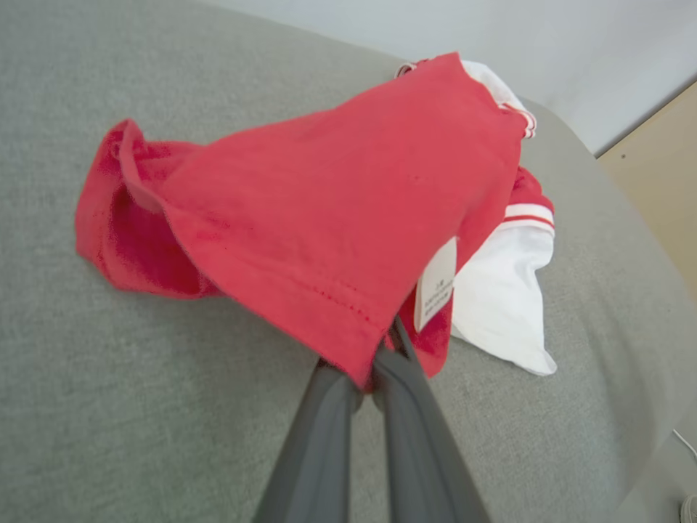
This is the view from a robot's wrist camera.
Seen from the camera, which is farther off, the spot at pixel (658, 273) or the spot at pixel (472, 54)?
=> The spot at pixel (472, 54) is the farther one.
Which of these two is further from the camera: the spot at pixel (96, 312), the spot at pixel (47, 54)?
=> The farther one is the spot at pixel (47, 54).
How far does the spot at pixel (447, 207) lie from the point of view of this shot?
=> 12.8 cm, roughly.
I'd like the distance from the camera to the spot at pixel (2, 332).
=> About 11.4 cm.
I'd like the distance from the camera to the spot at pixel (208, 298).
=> The camera is 14.5 cm from the spot at pixel (208, 298).
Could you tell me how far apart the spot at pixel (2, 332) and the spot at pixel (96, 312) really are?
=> Approximately 2.7 cm.
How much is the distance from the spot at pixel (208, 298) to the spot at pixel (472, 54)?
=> It comes to 70.0 cm.
